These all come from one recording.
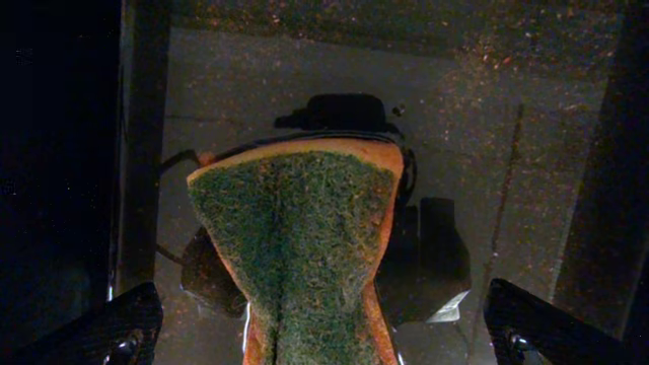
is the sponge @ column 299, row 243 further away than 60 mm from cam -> yes
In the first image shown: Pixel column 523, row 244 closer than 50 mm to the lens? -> no
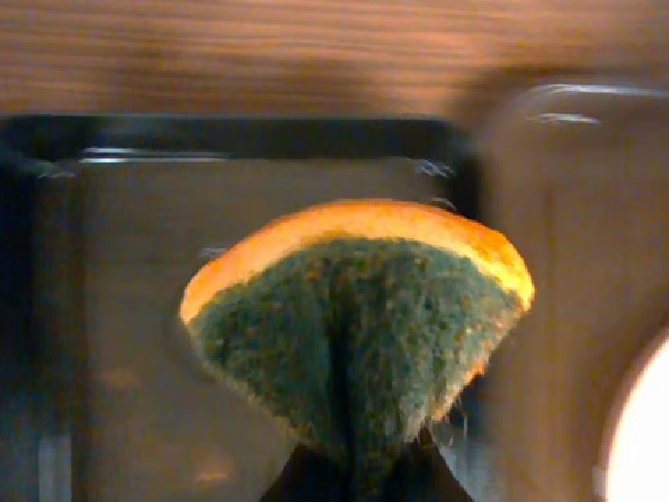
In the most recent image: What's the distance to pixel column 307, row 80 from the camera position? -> about 208 mm
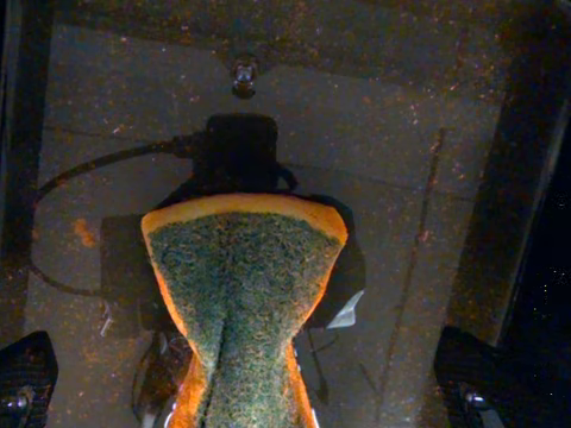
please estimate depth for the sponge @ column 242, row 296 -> about 98 mm
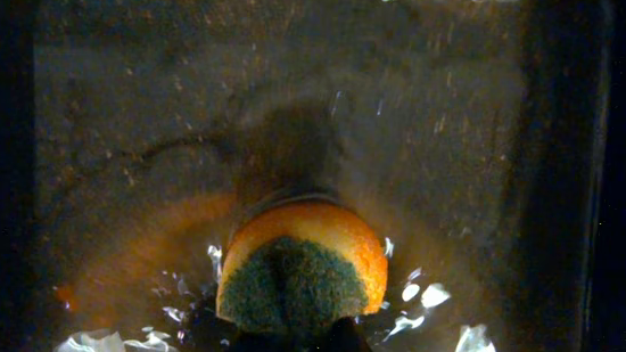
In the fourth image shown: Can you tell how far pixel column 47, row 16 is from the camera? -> about 92 mm
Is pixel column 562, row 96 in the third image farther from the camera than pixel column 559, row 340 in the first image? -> yes
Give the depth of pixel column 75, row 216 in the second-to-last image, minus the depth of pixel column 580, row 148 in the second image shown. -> -89 mm
